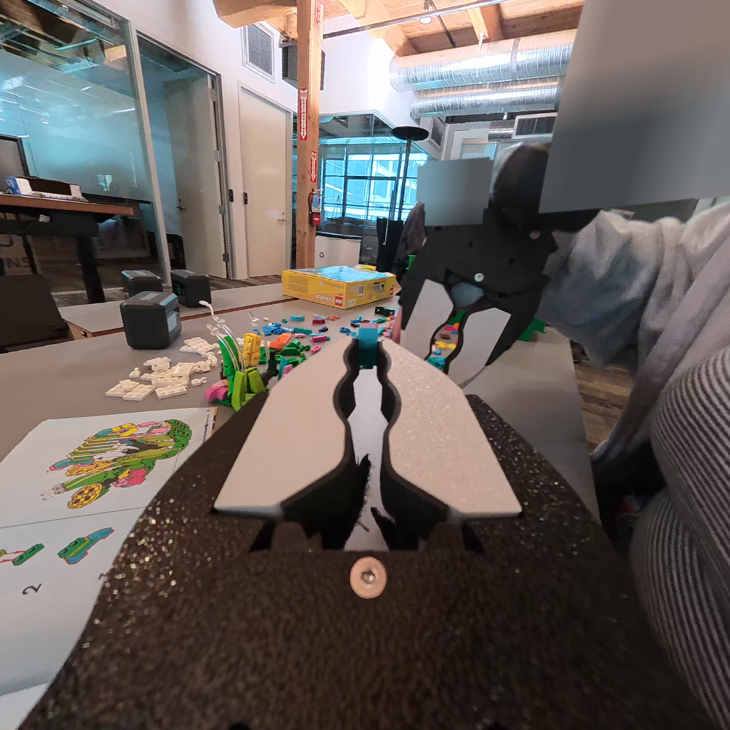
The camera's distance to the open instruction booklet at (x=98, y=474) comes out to 20.5 cm.
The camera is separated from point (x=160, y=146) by 355.9 cm.
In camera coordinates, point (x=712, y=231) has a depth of 25.4 cm.
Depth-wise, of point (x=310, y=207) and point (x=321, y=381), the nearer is point (x=321, y=381).
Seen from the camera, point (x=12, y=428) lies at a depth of 23.6 cm.
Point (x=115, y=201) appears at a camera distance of 319.1 cm.
